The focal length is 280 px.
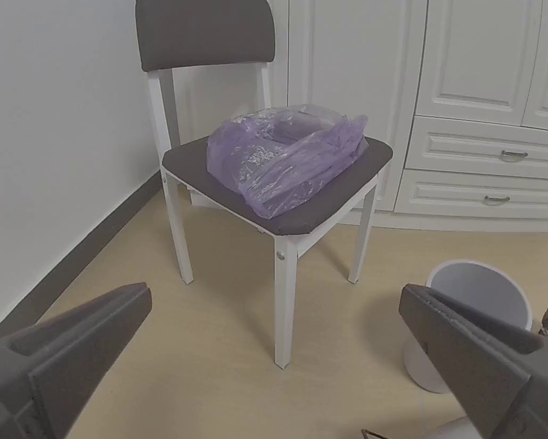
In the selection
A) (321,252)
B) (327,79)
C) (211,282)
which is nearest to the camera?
(327,79)

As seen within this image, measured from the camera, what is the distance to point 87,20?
0.601 m

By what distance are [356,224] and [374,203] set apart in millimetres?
401

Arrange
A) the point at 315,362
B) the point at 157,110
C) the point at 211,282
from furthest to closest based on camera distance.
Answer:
the point at 211,282
the point at 315,362
the point at 157,110

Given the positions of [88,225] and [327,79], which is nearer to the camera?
[327,79]

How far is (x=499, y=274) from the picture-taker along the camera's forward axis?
0.509 m

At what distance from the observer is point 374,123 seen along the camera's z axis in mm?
791

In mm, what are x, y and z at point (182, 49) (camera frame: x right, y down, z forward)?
(-191, -336, 472)

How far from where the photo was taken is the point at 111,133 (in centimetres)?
87.0

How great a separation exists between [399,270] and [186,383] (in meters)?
0.685

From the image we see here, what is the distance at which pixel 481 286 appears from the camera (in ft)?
1.803

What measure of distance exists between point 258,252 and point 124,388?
0.559 meters

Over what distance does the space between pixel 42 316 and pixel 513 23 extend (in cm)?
162.8

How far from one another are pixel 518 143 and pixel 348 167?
751 mm

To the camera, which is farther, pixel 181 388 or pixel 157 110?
pixel 181 388

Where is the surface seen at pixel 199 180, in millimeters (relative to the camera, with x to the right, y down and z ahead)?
(-128, -64, 463)

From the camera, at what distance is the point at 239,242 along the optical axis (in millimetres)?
977

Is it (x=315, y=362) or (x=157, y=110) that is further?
(x=315, y=362)

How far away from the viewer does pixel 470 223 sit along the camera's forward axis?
954 mm

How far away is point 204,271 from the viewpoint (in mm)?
868

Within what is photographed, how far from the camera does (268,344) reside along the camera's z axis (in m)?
0.678

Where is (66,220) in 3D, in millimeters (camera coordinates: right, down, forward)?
(-641, 33, 742)

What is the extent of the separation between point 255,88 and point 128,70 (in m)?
0.534
